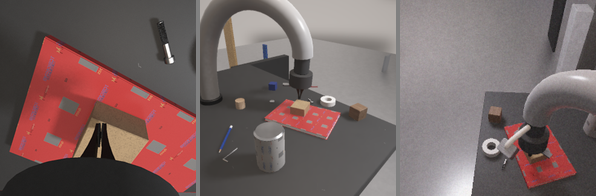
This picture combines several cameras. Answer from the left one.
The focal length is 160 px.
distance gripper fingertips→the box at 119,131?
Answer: 1.8cm
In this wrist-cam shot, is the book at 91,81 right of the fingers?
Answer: no
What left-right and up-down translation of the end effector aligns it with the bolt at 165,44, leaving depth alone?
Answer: right: 5.4cm / up: 5.8cm
